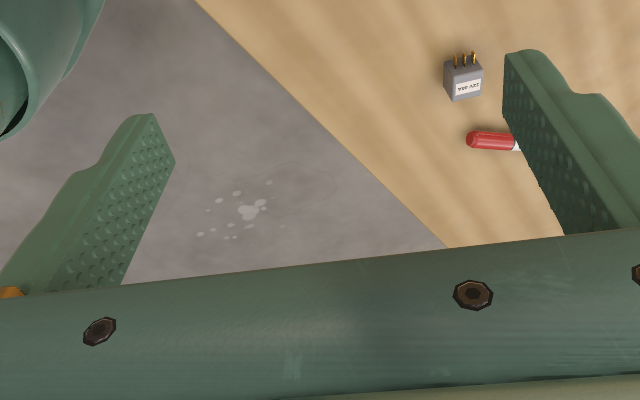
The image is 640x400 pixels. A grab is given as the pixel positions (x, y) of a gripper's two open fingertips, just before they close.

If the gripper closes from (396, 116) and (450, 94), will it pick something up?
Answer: No

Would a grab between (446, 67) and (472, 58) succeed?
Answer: No

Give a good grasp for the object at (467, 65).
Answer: [[432, 75], [487, 61]]

